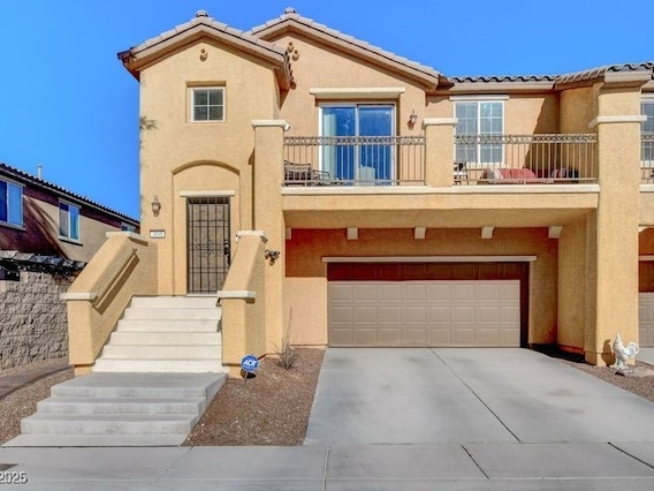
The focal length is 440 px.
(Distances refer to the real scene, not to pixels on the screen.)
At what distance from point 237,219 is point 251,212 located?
0.41 meters

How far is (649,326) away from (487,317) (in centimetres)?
422

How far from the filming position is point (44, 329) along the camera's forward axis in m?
10.3

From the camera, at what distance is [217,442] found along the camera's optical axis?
5561mm

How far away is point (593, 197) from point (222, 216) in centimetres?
839

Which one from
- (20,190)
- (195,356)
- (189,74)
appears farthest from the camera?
(20,190)

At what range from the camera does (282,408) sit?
6609mm

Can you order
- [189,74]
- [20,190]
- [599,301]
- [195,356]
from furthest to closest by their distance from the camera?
[20,190] > [189,74] > [599,301] > [195,356]

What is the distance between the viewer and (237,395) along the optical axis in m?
6.76

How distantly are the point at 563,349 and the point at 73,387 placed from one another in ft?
34.4

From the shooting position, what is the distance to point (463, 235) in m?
11.4

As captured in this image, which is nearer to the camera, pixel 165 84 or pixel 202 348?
pixel 202 348

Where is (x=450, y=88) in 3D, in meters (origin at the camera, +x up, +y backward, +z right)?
(4.27, -11.98, 3.37)

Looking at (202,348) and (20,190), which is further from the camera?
(20,190)

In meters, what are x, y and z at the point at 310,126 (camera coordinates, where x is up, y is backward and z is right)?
(3.15, -11.69, -0.44)

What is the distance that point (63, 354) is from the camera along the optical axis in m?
11.0

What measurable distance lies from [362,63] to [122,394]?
9710 mm

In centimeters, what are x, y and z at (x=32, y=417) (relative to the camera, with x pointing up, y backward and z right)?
(-232, -601, -397)

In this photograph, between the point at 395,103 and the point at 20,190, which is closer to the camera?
the point at 395,103

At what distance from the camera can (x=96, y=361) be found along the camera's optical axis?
7.66 meters

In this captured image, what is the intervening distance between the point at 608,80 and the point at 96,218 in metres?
19.0

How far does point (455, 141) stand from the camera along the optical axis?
959cm

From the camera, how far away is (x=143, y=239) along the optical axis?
396 inches
